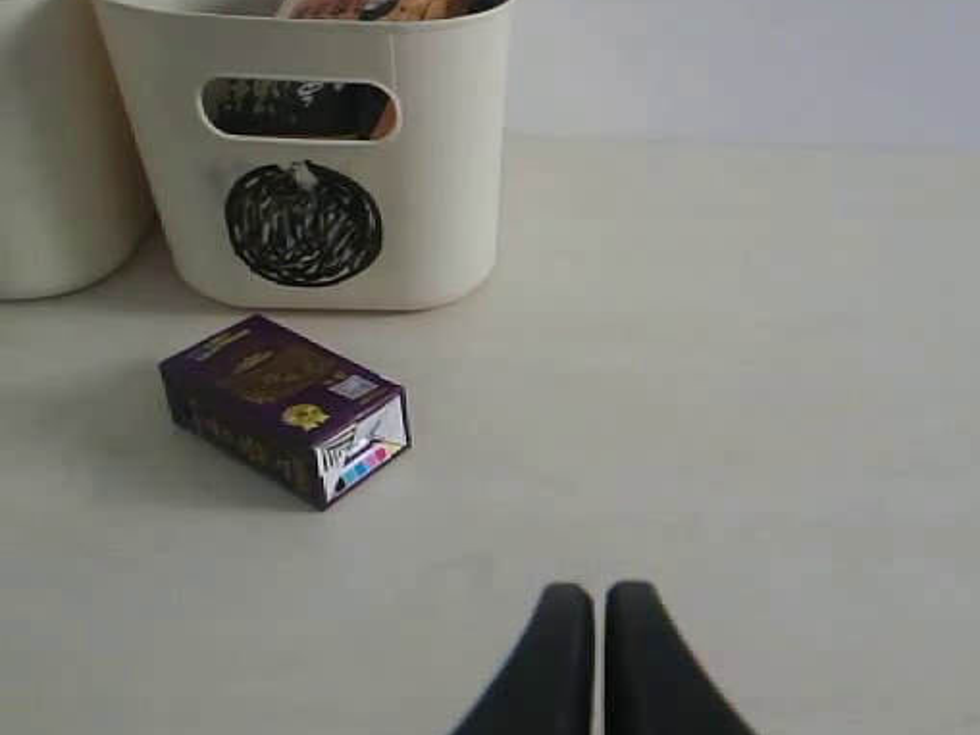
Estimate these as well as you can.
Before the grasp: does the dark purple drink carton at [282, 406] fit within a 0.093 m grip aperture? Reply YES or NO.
YES.
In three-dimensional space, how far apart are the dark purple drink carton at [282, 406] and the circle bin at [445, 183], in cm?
13.2
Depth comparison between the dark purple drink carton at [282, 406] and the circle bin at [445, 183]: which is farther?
circle bin
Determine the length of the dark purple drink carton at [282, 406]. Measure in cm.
9.4
